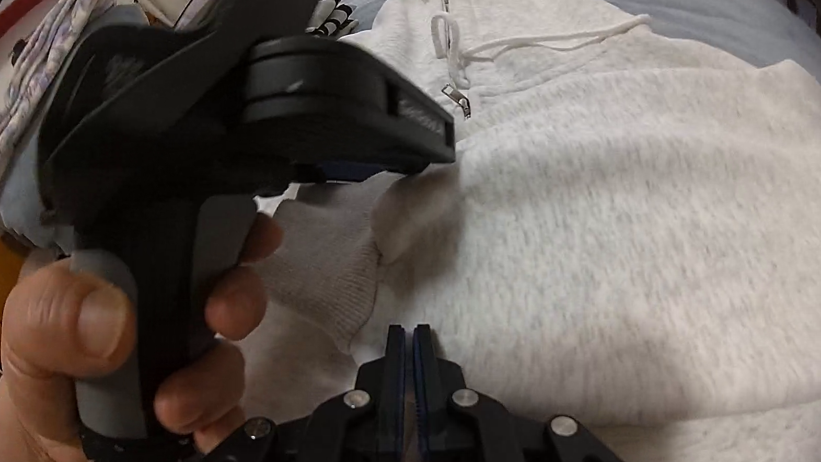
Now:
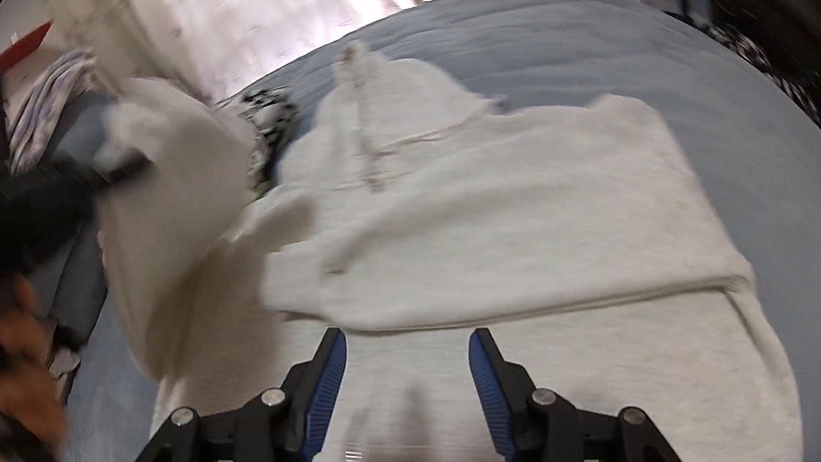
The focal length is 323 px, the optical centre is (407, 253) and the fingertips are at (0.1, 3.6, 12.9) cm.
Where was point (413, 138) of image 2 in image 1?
[527, 40]
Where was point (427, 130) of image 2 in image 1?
[548, 34]
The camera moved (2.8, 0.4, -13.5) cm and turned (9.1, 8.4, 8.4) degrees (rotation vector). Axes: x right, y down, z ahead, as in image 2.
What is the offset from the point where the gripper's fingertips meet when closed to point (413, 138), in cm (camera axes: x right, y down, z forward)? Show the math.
In image 1: (527, 40)
Lens distortion: too large to triangulate
Estimated depth ≈ 33.4 cm
Right of the camera ≈ 0.6 cm
Down from the camera ≈ -12.4 cm
From the fingertips = (right, down, depth) - fingertips = (0.6, -12.4, 33.4) - (0.1, 3.6, 12.9) = (0.5, -16.0, 20.5) cm
Between the fingers? no
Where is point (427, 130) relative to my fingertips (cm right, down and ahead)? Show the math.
In image 1: (548, 34)
Lens distortion: too large to triangulate
Estimated depth ≈ 33.6 cm
Right of the camera ≈ 2.2 cm
Down from the camera ≈ -13.5 cm
From the fingertips = (right, down, depth) - fingertips = (2.2, -13.5, 33.6) - (0.1, 3.6, 12.9) = (2.1, -17.1, 20.7) cm
Between the fingers? no
